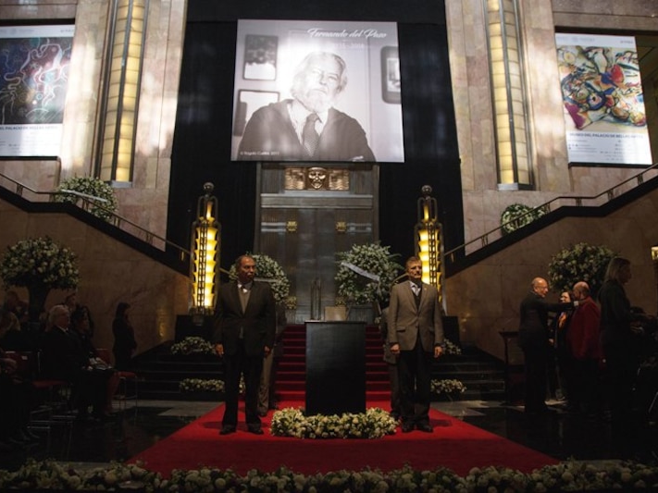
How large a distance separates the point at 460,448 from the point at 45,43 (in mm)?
16938

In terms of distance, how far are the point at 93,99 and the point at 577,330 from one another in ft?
47.1

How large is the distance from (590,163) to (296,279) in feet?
28.6

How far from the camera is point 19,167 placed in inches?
607

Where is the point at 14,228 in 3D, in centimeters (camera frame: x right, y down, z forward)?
(-608, -34, 1112)

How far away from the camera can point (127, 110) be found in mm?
16390

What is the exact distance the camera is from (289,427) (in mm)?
5108

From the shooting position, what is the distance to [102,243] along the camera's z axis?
1127 cm

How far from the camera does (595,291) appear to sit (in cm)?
963

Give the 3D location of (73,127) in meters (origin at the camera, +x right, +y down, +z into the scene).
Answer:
(-7.06, -3.30, 15.93)

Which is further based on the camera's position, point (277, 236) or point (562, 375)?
point (277, 236)

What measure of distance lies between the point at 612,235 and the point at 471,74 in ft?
24.2

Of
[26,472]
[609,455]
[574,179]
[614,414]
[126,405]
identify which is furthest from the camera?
[574,179]

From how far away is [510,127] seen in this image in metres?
16.6

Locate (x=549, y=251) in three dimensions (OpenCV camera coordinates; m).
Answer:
(4.35, 0.09, 11.54)

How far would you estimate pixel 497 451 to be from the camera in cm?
437

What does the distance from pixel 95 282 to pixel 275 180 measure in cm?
684

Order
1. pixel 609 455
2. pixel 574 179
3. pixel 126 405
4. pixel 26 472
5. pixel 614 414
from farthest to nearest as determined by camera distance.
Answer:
pixel 574 179 > pixel 126 405 > pixel 614 414 > pixel 609 455 > pixel 26 472

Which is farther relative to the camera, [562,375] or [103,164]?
[103,164]

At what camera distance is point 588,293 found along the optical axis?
21.4 feet

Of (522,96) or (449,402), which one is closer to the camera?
(449,402)

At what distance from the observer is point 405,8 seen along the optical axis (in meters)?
16.7

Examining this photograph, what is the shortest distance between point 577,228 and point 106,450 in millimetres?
9927
